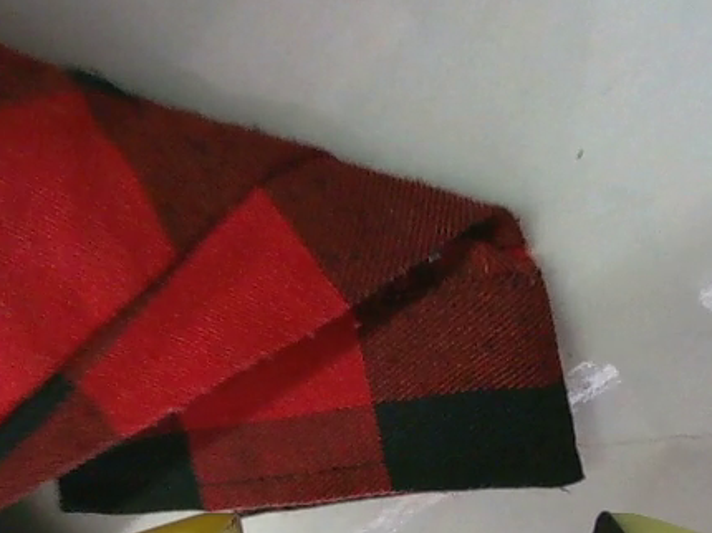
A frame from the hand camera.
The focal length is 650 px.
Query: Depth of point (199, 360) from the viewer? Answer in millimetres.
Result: Somewhere near 98 millimetres.
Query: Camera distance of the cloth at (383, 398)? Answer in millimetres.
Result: Estimated at 119 millimetres.
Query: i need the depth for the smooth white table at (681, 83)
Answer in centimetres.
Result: About 10.0 centimetres from the camera.
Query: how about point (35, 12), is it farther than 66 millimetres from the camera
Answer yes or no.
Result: yes
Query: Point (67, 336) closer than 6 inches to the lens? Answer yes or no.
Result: yes
